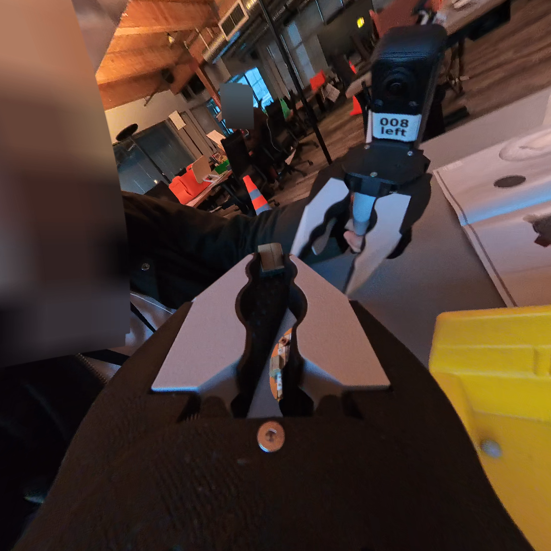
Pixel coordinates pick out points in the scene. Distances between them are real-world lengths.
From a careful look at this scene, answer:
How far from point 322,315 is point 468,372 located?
0.135 m

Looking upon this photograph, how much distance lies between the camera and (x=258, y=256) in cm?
13.3

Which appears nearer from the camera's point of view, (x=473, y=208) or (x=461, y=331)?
(x=461, y=331)

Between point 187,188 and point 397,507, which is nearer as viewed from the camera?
point 397,507

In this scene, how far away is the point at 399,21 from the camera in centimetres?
190.6

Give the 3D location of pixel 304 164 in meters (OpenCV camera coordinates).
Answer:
(0.460, -1.796, 3.725)

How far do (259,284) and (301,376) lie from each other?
1.220 feet

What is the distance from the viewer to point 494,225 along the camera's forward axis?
279 millimetres

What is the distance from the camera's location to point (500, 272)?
0.771 feet

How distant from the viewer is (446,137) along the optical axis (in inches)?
19.56

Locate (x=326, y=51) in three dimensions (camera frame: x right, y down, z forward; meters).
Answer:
(1.082, -4.727, 4.885)

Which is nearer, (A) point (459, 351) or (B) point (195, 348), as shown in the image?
(B) point (195, 348)

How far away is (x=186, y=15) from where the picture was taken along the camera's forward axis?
4.422 meters

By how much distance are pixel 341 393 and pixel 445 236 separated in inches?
13.21

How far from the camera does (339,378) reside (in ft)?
0.216

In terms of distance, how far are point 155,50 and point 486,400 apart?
23.437 feet

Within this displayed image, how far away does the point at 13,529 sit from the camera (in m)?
0.210

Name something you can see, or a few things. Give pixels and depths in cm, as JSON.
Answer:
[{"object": "dark dotted mat", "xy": [262, 301], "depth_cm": 39.6}, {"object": "yellow bin", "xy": [492, 372], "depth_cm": 14.4}]
